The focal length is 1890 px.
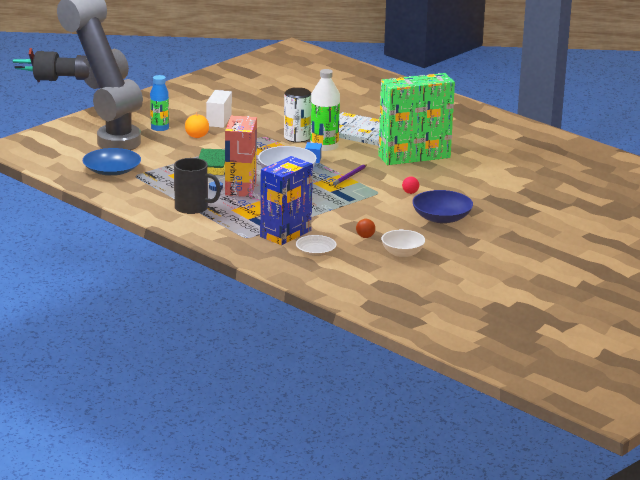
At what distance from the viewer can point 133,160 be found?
447.7 centimetres

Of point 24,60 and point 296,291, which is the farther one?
point 24,60

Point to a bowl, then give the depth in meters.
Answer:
[316,245], 4.112 meters

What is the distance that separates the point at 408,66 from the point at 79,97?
1.199 m

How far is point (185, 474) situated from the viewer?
14.413ft

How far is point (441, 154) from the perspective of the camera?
14.944 feet

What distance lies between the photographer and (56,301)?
5144 mm

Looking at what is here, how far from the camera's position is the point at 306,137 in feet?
15.193

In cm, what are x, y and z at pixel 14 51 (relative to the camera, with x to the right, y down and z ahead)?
(-110.7, -68.3, 686.6)

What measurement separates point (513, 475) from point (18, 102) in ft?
8.820

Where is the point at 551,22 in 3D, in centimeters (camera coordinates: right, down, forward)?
(71.0, -66.7, 581.3)

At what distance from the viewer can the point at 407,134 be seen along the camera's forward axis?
450.0 cm

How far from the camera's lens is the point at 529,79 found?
19.496 ft

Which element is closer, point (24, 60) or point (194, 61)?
point (24, 60)

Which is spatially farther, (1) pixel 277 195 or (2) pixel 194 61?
(2) pixel 194 61

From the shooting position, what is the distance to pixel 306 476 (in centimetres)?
439.7

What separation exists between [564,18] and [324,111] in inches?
59.37

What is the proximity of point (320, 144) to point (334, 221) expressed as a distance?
354mm
